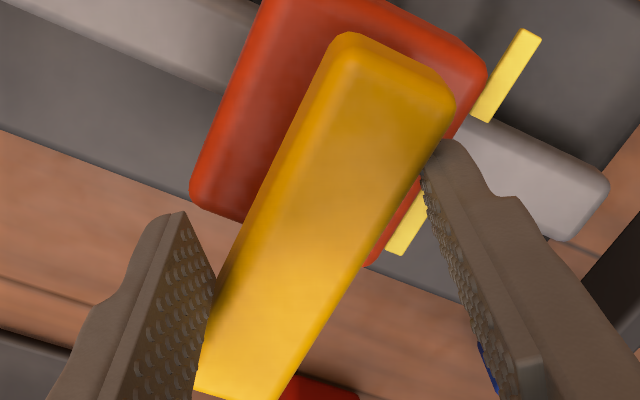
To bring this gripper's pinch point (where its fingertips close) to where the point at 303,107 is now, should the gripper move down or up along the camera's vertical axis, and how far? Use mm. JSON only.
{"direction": "up", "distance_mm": 20}

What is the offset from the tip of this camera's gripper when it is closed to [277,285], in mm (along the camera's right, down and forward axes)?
(-7, 20, -16)

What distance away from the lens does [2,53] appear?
0.627 feet

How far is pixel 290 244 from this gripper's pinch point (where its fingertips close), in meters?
0.02

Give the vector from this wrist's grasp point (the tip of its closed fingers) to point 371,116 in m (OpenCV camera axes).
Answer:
(0.013, -0.016, -0.036)

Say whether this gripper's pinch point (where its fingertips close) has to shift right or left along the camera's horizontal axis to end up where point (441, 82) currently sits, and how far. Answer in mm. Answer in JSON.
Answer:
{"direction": "right", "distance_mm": 28}

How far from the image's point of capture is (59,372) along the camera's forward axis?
28.7 cm

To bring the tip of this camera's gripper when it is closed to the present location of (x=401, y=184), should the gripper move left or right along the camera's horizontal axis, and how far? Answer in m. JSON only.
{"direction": "right", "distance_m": 0.020}

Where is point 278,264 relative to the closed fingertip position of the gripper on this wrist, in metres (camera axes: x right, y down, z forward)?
(-0.007, 0.015, -0.019)

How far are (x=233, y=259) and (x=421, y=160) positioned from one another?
0.164 ft

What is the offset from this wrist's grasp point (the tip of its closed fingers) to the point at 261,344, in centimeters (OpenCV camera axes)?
(-1.2, 3.6, -0.8)

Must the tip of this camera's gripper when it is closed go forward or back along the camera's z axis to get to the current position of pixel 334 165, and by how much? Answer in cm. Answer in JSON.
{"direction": "back", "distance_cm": 3.1}

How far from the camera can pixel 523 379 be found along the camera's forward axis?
0.231ft

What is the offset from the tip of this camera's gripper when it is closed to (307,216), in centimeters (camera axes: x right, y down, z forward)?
(0.0, 0.4, -2.5)

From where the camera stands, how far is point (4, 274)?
10.50 inches

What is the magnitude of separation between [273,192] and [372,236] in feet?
0.08

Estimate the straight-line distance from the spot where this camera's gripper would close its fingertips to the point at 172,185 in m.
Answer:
0.09

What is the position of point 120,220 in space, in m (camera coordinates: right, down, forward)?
(-0.091, 0.009, 0.255)

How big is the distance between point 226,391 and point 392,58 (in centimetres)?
9.4

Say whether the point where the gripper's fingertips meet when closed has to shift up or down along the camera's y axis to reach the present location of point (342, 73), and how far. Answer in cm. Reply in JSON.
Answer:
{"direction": "up", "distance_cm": 2.4}
